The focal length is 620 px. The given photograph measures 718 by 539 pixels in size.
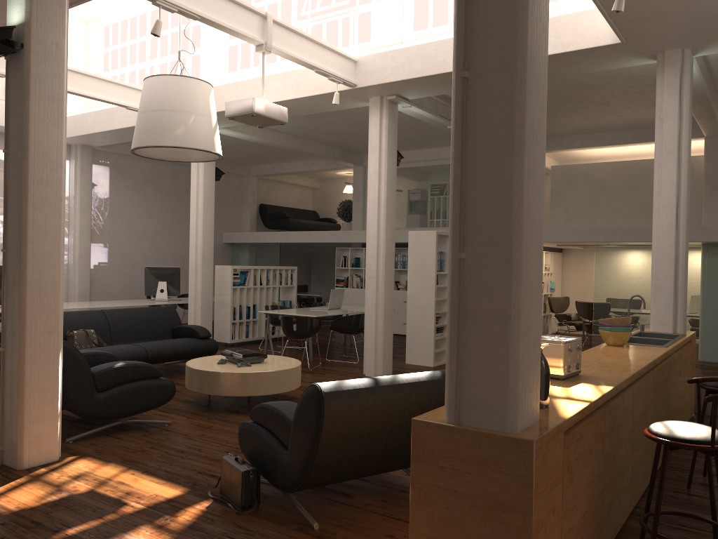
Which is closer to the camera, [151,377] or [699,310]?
[151,377]

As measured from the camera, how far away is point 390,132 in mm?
11128

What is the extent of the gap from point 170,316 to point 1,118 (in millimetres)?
6748

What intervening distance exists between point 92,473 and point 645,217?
13538 millimetres

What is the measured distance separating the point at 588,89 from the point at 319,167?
1007cm

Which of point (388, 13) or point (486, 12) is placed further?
point (388, 13)

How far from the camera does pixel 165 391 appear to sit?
24.3ft

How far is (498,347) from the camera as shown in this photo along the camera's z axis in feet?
10.4

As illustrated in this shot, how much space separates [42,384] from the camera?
19.6ft

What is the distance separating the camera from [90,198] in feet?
54.8

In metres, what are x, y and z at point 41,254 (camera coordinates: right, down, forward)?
(-3.03, -0.14, 5.95)

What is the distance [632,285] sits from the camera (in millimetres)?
14189

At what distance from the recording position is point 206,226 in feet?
45.5

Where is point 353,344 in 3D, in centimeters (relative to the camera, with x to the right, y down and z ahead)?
(-15, 187, 1544)

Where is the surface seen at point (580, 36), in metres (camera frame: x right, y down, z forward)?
(3.01, -3.15, 8.43)

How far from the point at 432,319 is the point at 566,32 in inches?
231

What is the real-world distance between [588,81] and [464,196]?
901 centimetres

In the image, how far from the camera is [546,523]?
3207 millimetres

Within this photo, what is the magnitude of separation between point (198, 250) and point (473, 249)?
11310 mm

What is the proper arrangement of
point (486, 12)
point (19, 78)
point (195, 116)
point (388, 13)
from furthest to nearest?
point (388, 13)
point (195, 116)
point (19, 78)
point (486, 12)

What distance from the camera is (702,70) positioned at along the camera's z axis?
9632mm

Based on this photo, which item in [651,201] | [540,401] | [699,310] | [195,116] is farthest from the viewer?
[651,201]

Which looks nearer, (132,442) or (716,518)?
(716,518)
